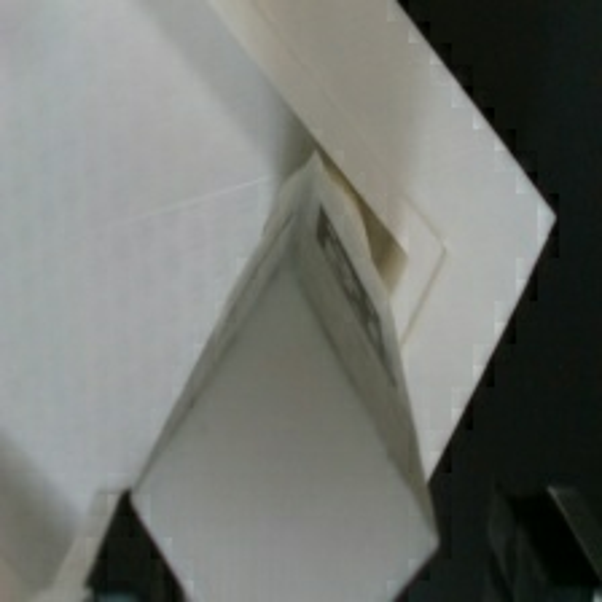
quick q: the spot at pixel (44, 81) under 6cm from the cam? No
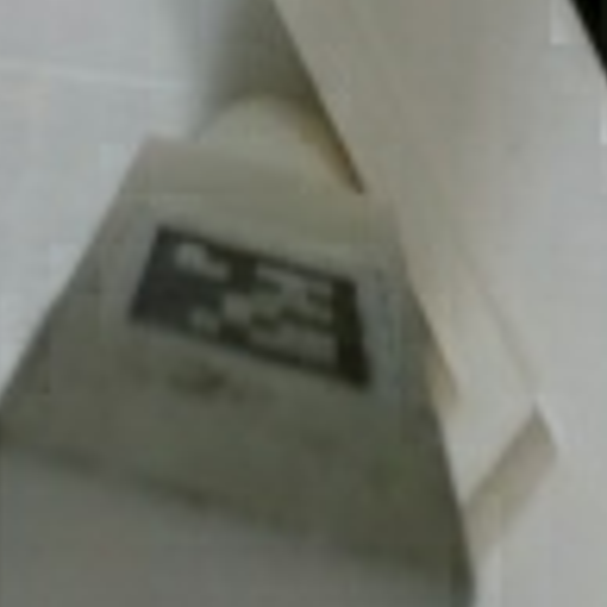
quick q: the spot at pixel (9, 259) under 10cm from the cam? No
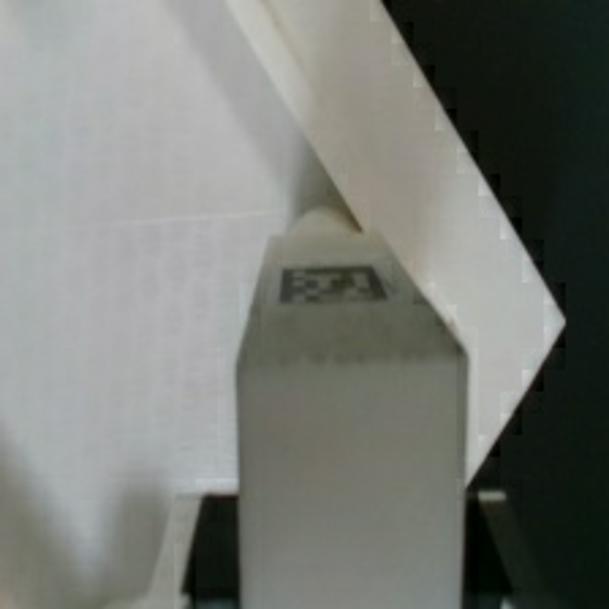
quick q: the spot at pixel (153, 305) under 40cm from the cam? Yes
